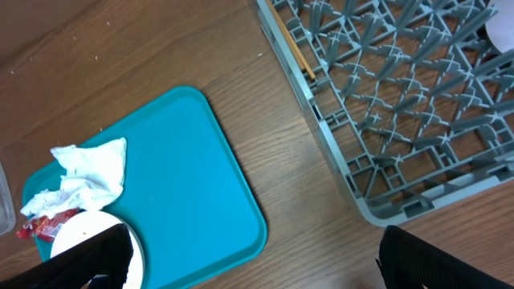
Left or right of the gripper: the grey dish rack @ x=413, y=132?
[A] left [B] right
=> B
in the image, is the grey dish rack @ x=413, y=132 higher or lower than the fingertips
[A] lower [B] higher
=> B
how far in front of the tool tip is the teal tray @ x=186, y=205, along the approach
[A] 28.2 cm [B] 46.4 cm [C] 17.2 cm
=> A
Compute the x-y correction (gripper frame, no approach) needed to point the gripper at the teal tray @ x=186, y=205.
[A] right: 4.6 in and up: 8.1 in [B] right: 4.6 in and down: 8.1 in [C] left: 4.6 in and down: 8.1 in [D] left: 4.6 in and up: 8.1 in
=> C
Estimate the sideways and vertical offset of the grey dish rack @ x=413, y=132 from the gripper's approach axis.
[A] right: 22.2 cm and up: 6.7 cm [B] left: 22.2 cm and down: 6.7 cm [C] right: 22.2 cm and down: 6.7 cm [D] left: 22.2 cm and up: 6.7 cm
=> C
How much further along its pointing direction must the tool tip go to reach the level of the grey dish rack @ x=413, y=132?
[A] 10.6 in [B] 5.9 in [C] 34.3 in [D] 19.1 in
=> A
